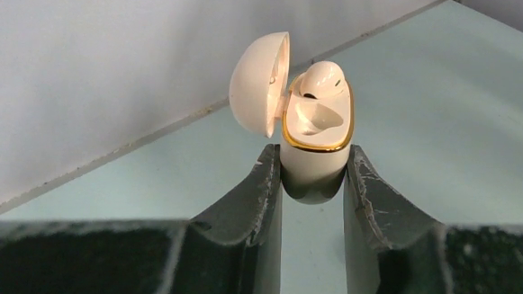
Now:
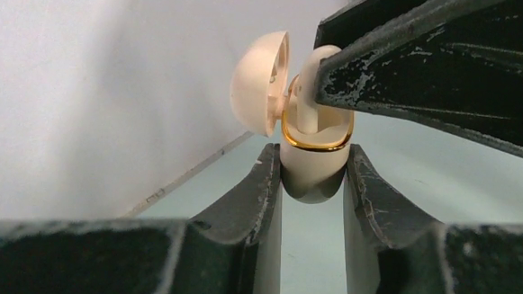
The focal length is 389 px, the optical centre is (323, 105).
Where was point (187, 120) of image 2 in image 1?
[287, 21]
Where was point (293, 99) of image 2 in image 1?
moved
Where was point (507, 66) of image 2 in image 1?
moved
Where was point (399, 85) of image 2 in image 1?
moved
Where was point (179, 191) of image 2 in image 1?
hidden
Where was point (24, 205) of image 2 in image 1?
[143, 71]
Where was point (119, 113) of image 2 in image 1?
[230, 1]
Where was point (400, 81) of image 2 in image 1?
moved
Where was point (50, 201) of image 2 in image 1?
[163, 73]
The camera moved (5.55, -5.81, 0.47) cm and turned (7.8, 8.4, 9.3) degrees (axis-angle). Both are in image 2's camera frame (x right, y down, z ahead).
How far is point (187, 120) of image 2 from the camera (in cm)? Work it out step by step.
Match in image 1: (287, 21)
Lens distortion: small
Without the rotation = (287, 21) rotated by (-7.8, -8.4, -9.3) degrees = (221, 85)
Shift in y = 85 − 120 = -35 px
Pixels from centre = 85 − 105 = -20 px
Depth = (focal length × move down − pixels from centre × move ahead) ÷ shift = (389 × (-5.81) − (-20) × 0.47) ÷ (-35) = (-2260.09 − (-9.4)) ÷ (-35) = -2250.69 ÷ (-35) = 64.3 cm
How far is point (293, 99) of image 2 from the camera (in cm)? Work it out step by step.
Match in image 1: it moved, so can't triangulate
Estimated depth ≈ 12.2 cm
